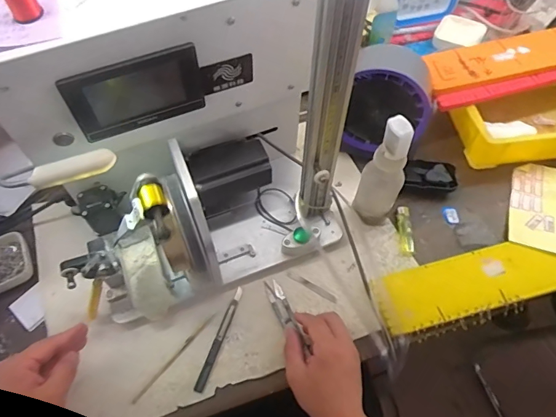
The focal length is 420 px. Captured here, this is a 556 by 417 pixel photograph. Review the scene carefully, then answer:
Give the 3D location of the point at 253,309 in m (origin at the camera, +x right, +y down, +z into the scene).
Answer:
(-0.035, 0.141, 0.579)

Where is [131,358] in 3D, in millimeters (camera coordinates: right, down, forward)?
(-194, 199, 538)

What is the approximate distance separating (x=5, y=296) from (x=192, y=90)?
40.6 centimetres

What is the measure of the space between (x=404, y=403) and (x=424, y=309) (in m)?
0.736

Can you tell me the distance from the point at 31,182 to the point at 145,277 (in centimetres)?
23.7

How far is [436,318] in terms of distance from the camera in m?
0.569

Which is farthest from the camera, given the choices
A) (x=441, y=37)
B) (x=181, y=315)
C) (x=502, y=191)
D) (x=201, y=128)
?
(x=441, y=37)

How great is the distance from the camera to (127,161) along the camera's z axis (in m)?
0.519

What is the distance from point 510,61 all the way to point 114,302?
2.339 feet

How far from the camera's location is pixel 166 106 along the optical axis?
45.4 centimetres

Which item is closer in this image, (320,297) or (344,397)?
(344,397)

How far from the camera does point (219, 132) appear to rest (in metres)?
0.569

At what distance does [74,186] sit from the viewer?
52.7cm

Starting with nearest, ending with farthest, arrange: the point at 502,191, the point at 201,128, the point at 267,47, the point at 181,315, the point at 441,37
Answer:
the point at 267,47 → the point at 201,128 → the point at 181,315 → the point at 502,191 → the point at 441,37

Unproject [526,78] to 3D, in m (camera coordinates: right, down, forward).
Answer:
(0.395, -0.208, 0.696)

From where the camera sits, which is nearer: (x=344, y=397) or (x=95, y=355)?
(x=344, y=397)

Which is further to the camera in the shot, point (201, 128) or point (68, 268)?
point (201, 128)

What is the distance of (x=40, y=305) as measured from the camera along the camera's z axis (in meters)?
0.565

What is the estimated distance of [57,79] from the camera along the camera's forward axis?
37.7 cm

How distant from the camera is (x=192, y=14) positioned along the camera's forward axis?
0.385 metres

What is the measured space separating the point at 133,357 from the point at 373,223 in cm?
39.4

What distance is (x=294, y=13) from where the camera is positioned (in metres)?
0.431

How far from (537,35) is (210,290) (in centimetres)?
68.0
